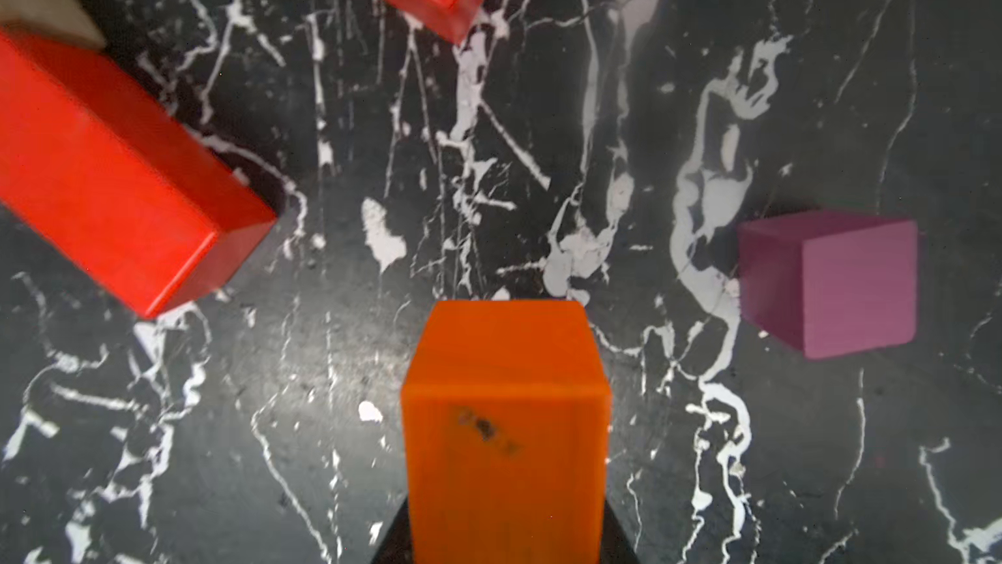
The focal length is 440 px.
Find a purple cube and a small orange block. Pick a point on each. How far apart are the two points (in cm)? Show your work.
Purple cube: pixel (828, 266), depth ≈ 10.8 cm
Small orange block: pixel (507, 388), depth ≈ 6.2 cm
Difference in the image plane ≈ 8.0 cm
Depth difference = 10.8 − 6.2 = 4.6 cm
Straight-line distance = √(difference in the image plane² + depth difference²) = √(8.0² + 4.6²) = 9.2 cm
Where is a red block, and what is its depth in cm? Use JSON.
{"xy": [46, 125], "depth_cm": 9.6}
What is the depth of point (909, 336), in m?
0.11
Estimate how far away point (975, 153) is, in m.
0.14
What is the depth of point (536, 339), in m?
0.07
